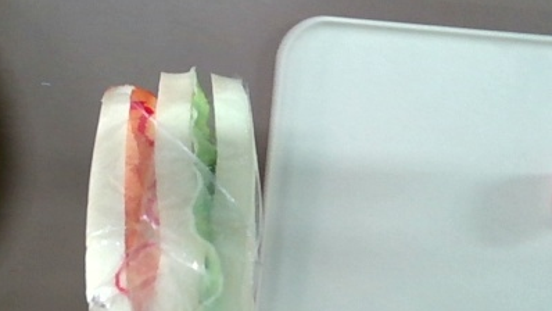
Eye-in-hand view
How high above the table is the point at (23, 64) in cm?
0.0
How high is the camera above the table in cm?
40.8
